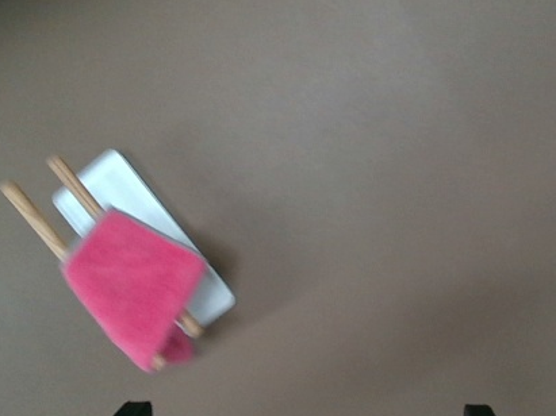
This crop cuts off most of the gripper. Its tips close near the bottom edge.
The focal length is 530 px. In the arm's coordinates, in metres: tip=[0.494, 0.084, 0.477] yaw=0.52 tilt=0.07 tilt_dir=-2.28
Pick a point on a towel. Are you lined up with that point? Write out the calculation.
Towel: at (129, 291)
Going straight down, the gripper lands at: (360, 221)
Error right in the image ~ -0.232 m
Error up in the image ~ -0.051 m
Image right, in the arm's axes = (cos(yaw), sin(yaw)) = (cos(0.52), sin(0.52)) = (0.868, 0.497)
Image up, in the arm's axes = (-sin(yaw), cos(yaw)) = (-0.497, 0.868)
Move = error right * image right + error up * image up = -0.232 * (0.868, 0.497) + (-0.051) * (-0.497, 0.868) = (-0.176, -0.160) m
New position = tip + move = (0.494, 0.084) + (-0.176, -0.160) = (0.318, -0.076) m
Distance to move = sqrt((-0.176)**2 + (-0.160)**2) = 0.238 m
Lined up (within 0.02 m)? 0.238 >= 0.02, so no
